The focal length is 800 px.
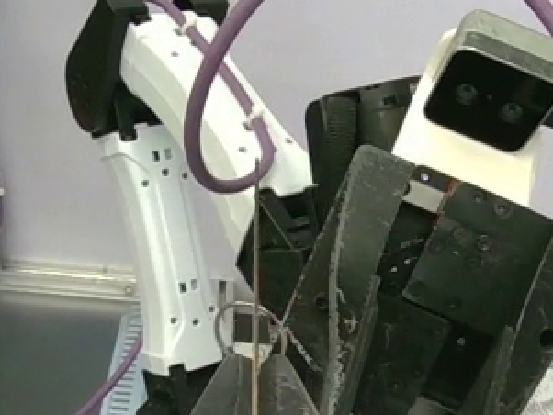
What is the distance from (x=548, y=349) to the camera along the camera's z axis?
274mm

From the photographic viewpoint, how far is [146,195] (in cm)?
60.7

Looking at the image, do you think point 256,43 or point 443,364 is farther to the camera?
point 256,43

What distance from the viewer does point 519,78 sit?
0.937ft

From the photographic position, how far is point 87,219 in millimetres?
932

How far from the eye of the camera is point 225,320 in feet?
2.191

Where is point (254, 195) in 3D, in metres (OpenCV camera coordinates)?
(-0.013, -0.006, 0.453)

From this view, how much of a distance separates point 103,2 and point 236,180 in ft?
0.567

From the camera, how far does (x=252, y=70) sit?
84.5 centimetres

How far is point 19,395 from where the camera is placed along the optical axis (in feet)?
2.531

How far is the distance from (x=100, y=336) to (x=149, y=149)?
336 millimetres

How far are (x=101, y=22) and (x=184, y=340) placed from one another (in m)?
0.245

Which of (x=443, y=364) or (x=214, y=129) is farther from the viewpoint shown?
(x=214, y=129)

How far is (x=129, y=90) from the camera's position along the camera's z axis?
57.8cm

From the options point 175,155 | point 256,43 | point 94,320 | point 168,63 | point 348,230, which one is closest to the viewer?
point 348,230

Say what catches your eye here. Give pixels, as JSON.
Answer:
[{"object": "keyring", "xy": [267, 324]}]

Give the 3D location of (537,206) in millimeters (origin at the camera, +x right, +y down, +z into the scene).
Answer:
(302, 0, 931)

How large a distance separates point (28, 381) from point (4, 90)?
1.007 feet
